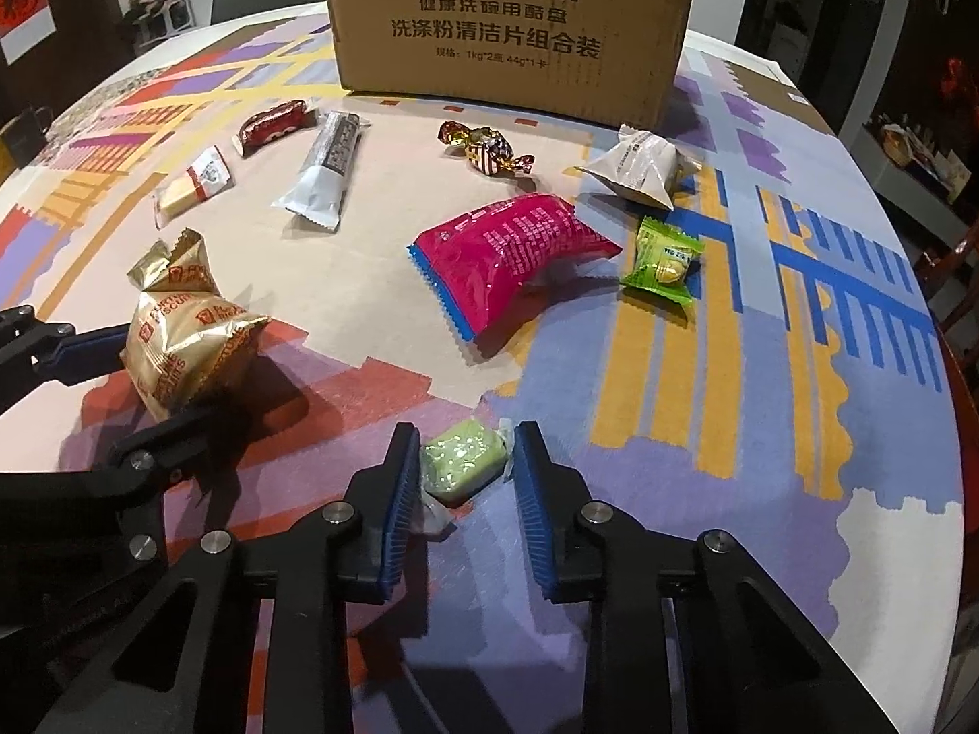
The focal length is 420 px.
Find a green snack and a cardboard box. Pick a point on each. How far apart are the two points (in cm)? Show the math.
Green snack: pixel (465, 458), depth ≈ 11.6 cm
Cardboard box: pixel (554, 3), depth ≈ 17.9 cm
Gap across the image ≈ 22.5 cm
Depth gap = 17.9 − 11.6 = 6.3 cm
Straight-line distance = √(gap across the image² + depth gap²) = √(22.5² + 6.3²) = 23.4 cm
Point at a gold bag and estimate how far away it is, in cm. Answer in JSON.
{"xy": [191, 343], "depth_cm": 10.6}
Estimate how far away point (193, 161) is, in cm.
24.4
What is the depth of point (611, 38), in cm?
18.6
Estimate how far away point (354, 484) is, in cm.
8.9
